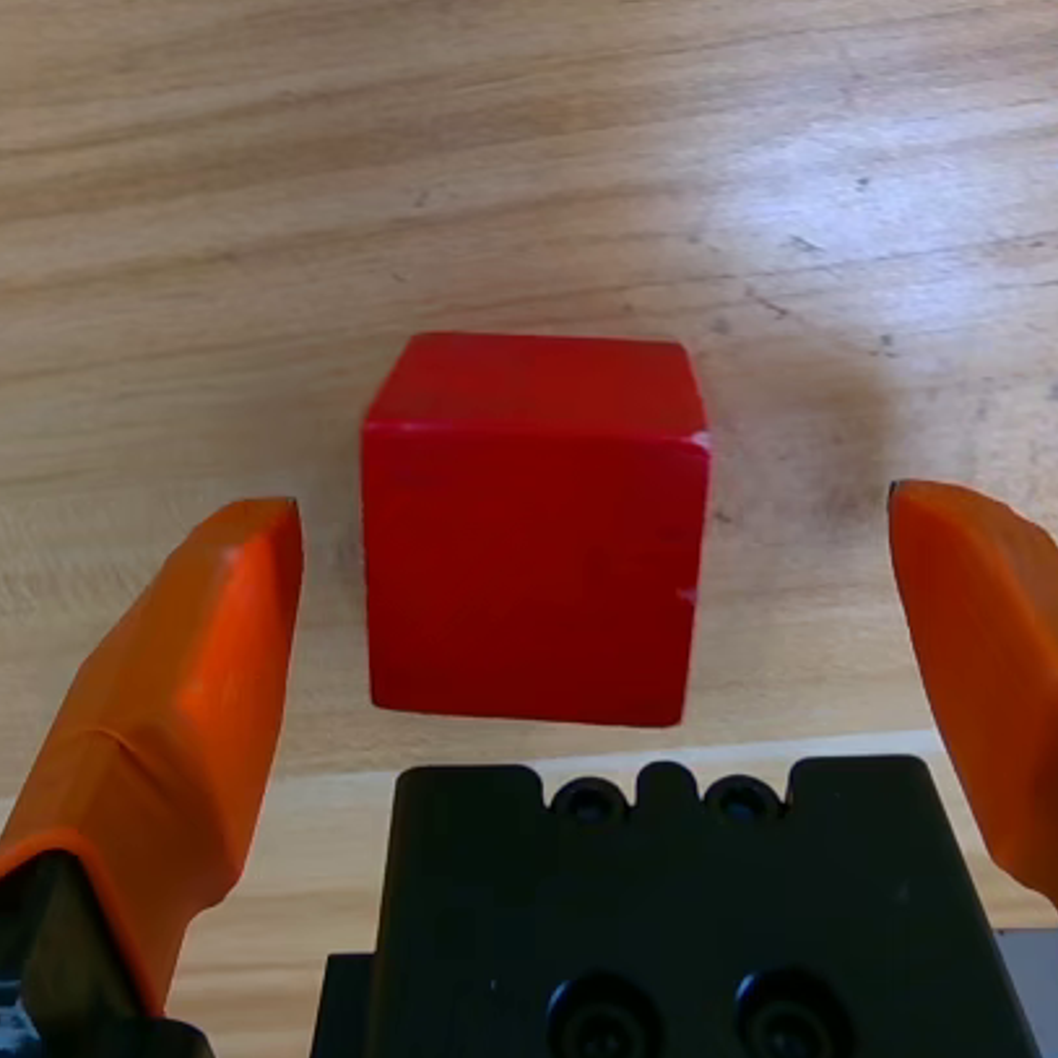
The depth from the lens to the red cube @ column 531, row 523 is 11.1 cm.
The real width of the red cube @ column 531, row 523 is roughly 3.7 cm.
